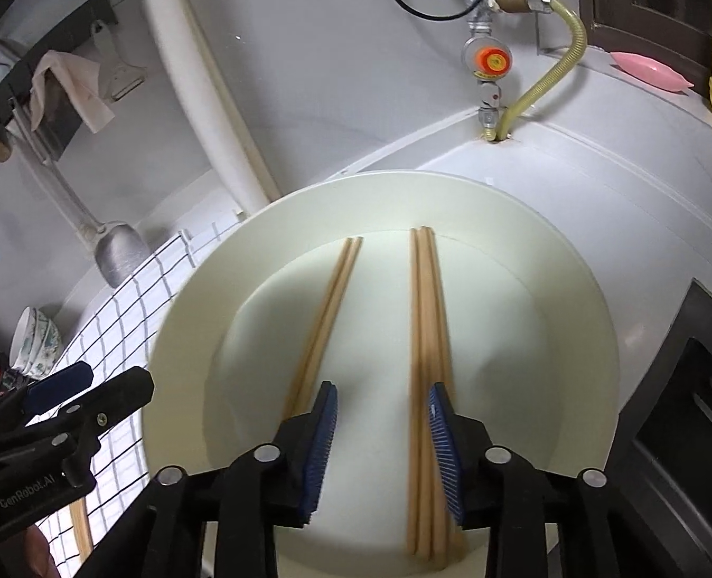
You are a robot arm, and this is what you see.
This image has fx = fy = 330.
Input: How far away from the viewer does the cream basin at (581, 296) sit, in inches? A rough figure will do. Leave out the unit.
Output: 6
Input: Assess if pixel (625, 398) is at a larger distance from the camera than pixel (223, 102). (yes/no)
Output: no
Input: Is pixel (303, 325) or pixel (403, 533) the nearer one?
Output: pixel (403, 533)
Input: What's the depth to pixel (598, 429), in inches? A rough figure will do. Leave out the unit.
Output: 4
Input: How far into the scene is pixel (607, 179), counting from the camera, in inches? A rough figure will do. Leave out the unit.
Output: 11
